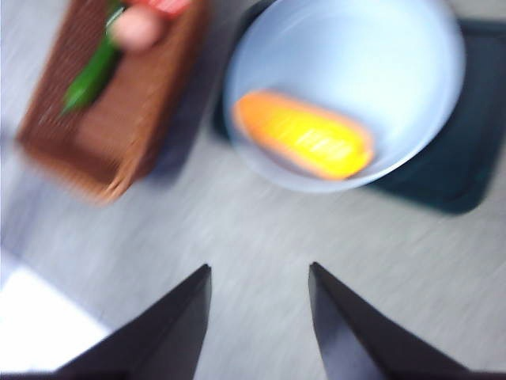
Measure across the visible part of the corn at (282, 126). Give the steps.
Physical size ≈ 13.7 cm
Edges: (234, 107), (369, 162)
Size in the image = √((369 - 234)² + (162 - 107)²) = 146 px
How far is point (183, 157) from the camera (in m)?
0.409
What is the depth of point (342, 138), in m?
0.288
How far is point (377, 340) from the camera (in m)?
0.074
